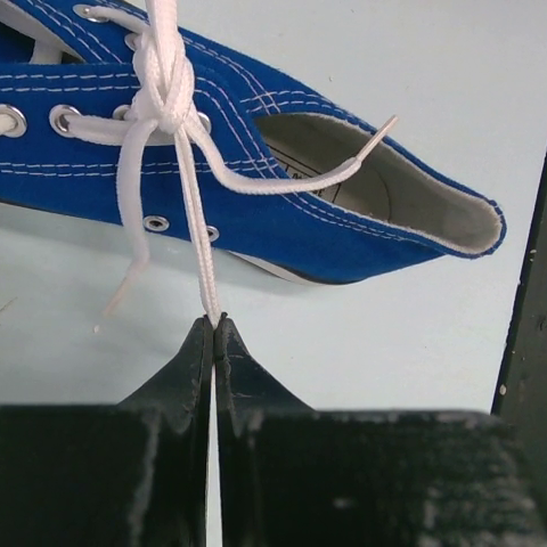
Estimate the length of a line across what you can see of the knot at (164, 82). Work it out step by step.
Physical size: about 1.3 cm
Endpoints: (140, 81), (194, 84)
Size in pixels = sqrt((194 - 140)^2 + (84 - 81)^2) = 54 px
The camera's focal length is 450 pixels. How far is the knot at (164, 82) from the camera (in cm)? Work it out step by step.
Depth = focal length * physical size / size in pixels = 450 * 1.3 / 54 = 10.8 cm
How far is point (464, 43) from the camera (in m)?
0.217
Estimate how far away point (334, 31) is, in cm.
19.8
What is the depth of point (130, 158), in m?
0.119
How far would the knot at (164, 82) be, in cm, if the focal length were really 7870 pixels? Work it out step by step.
Depth = focal length * physical size / size in pixels = 7870 * 1.3 / 54 = 189.5 cm
